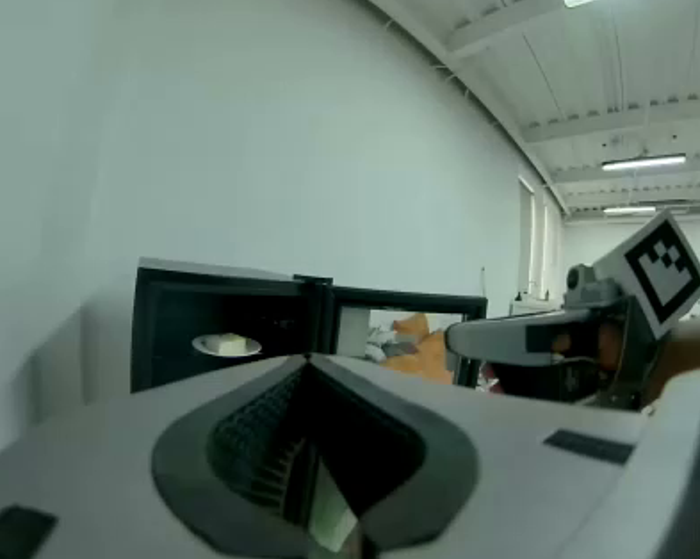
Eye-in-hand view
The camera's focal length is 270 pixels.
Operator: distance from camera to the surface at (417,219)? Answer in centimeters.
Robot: I'd estimate 164.5cm.
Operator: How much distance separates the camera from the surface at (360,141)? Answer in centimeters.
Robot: The surface at (360,141) sits about 128.8cm away.
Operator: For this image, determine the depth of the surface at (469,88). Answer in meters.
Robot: I'd estimate 2.037m.
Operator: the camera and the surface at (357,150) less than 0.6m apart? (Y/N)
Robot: N.
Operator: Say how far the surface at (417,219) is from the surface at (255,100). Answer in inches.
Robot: About 45.6in apart.
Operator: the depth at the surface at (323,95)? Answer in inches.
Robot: I'd estimate 43.5in.
